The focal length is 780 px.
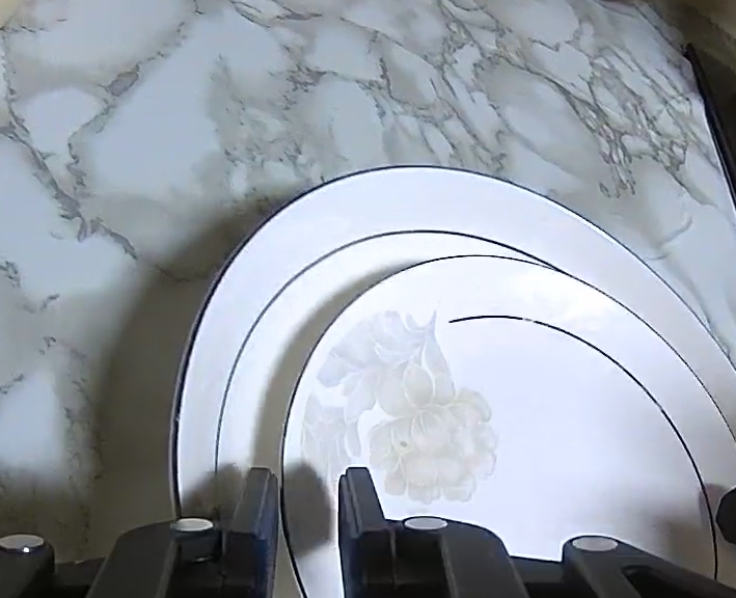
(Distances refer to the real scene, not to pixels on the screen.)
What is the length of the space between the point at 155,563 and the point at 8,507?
0.092 m

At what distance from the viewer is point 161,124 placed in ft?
0.811

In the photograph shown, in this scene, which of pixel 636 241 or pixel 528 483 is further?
pixel 636 241

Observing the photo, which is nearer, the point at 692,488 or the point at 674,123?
the point at 692,488

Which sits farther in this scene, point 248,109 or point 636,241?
point 636,241

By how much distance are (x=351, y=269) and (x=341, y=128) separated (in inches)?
3.96

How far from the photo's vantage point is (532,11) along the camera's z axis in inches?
16.68

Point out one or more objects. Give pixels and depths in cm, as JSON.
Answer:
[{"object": "pale flower", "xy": [435, 437], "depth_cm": 19.9}, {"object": "larger white plate", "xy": [420, 213], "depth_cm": 22.2}]

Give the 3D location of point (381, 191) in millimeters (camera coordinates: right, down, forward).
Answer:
(4, -30, 215)

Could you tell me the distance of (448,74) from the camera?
1.122ft

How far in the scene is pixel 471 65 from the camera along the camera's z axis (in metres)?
0.356

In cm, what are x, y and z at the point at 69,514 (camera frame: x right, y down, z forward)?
(-6.9, 5.0, 16.6)

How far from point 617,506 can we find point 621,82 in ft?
0.963

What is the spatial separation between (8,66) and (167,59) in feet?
0.194

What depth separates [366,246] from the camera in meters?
0.208

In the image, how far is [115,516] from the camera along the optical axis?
171mm

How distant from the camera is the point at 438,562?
0.341 ft

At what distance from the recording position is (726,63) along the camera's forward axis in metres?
0.540
